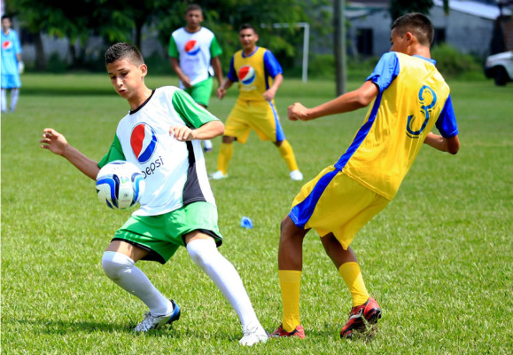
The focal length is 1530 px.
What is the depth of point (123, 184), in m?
7.906
